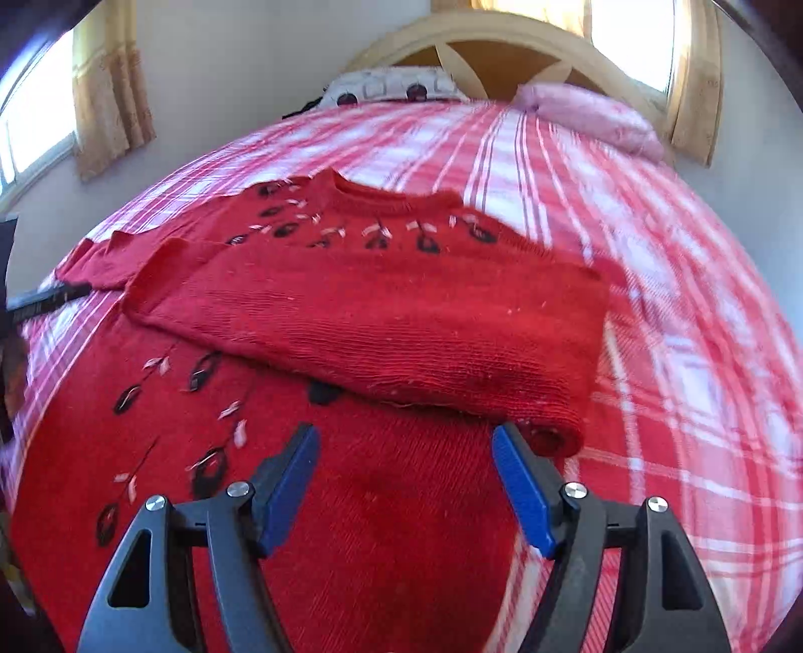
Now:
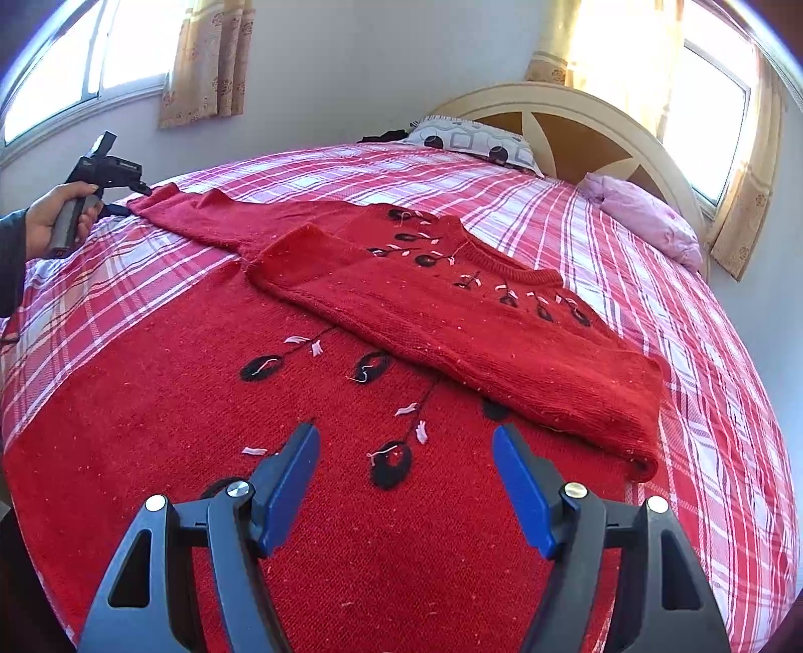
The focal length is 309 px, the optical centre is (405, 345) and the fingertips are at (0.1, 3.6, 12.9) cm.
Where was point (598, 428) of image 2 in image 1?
[463, 392]
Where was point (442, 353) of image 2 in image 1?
[253, 339]
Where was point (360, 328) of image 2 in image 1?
[192, 334]
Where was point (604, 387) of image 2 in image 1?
[483, 326]
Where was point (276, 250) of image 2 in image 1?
[140, 279]
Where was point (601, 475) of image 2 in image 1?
[484, 456]
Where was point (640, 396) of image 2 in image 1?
[561, 322]
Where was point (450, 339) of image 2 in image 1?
[274, 316]
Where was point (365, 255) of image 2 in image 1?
[219, 248]
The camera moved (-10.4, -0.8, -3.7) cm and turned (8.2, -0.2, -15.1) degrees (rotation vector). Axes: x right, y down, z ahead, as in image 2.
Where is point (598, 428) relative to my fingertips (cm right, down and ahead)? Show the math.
Match in image 1: (463, 392)
Lens distortion: too large to triangulate
Depth ≈ 16.0 cm
Right of the camera ≈ 12.0 cm
Down from the camera ≈ 5.1 cm
Offset = (right, down, depth) - fingertips = (12.0, 5.1, 16.0) - (0.1, 3.6, 12.9) = (11.9, 1.5, 3.1) cm
If I closed now, would that point be between the fingertips? no
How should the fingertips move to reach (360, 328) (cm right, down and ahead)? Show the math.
Match in image 1: (192, 334)
Lens distortion: too large to triangulate
Depth ≈ 20.7 cm
Right of the camera = (x - centre x) · depth / focal length = (360 - 405) · 20.7 / 309 = -3.0 cm
Down from the camera = (y - centre y) · depth / focal length = (328 - 345) · 20.7 / 309 = -1.1 cm
Offset = (right, down, depth) - fingertips = (-3.0, -1.1, 20.7) - (0.1, 3.6, 12.9) = (-3.1, -4.7, 7.8) cm
If I closed now, would that point be between the fingertips? no
